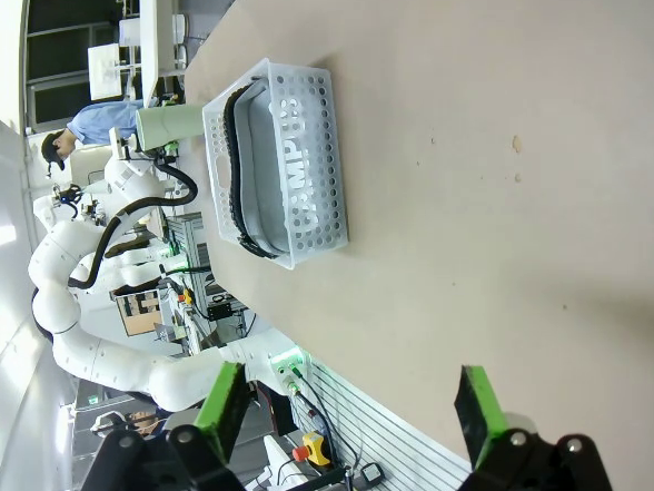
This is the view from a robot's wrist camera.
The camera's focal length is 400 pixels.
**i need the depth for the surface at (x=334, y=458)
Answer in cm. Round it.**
94 cm.

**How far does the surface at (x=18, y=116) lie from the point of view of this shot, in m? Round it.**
4.03 m.

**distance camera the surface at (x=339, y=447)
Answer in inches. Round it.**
36 in.

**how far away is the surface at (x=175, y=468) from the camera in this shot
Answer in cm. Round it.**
9 cm.

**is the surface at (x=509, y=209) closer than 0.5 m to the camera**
Yep.

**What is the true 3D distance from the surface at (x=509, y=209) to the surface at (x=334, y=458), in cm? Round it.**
90 cm.

